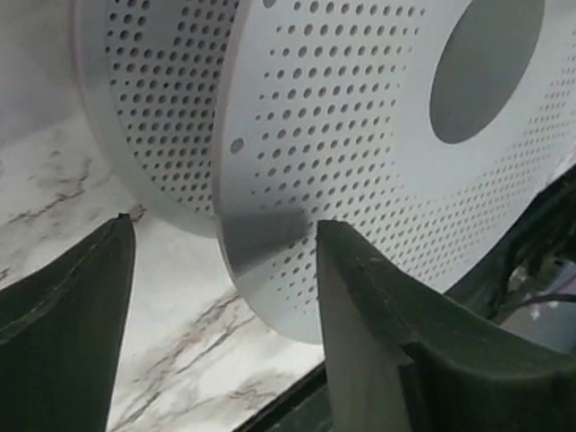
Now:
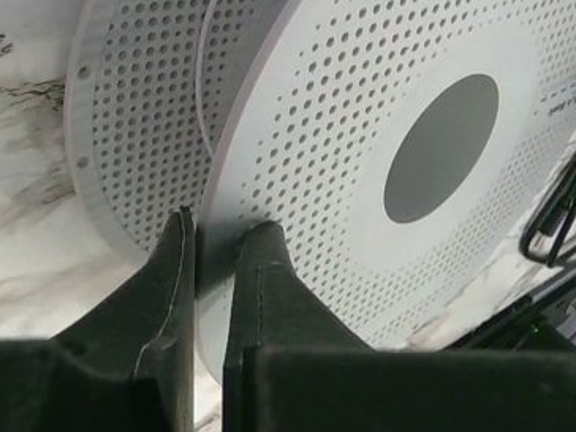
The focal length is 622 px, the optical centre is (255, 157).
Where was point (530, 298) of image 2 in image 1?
out of view
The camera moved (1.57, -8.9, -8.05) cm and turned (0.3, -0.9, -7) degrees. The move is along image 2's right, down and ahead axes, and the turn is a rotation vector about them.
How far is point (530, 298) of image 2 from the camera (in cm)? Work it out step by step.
In image 1: out of view, so can't triangulate
Depth by eye ≈ 59.3 cm
